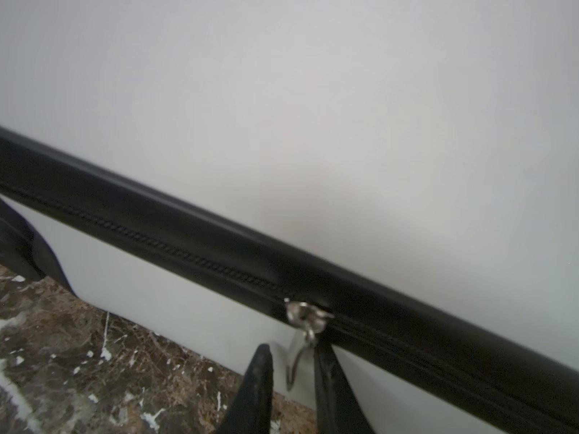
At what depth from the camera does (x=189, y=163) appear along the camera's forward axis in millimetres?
66

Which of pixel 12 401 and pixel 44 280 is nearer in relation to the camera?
pixel 12 401

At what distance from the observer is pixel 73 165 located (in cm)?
7.3

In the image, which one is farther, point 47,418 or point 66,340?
point 66,340

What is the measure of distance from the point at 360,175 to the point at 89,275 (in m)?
0.130

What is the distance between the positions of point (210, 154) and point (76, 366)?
0.668 feet

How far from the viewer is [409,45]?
45mm

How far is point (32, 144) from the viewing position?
0.246 ft

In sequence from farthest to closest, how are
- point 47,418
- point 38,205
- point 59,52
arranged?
point 47,418, point 38,205, point 59,52

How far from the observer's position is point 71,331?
18.8 centimetres

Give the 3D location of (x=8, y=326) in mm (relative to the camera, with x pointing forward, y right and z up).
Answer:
(183, -208, -76)

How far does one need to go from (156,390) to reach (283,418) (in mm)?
90

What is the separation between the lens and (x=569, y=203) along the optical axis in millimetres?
48

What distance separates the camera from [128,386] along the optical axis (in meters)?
0.170

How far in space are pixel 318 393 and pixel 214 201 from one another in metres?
0.067

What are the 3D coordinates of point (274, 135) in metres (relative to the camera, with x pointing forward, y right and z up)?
(0.057, -0.003, 0.018)

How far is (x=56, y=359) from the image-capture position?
174mm

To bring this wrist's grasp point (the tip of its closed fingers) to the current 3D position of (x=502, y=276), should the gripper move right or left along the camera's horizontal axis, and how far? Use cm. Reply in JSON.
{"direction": "right", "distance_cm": 4.9}

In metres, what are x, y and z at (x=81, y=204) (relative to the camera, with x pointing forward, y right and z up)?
(0.078, -0.066, 0.004)

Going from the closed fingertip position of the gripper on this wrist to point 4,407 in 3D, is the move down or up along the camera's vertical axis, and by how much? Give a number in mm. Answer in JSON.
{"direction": "down", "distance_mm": 60}

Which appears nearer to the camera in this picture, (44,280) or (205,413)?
(205,413)

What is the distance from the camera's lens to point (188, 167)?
66 mm

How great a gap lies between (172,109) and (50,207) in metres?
0.059

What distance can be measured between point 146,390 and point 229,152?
0.187 m

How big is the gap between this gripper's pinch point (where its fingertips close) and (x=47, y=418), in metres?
0.176

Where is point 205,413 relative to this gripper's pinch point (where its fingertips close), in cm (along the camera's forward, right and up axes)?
(7.1, -5.9, -7.4)

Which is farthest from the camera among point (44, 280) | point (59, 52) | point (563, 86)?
point (44, 280)
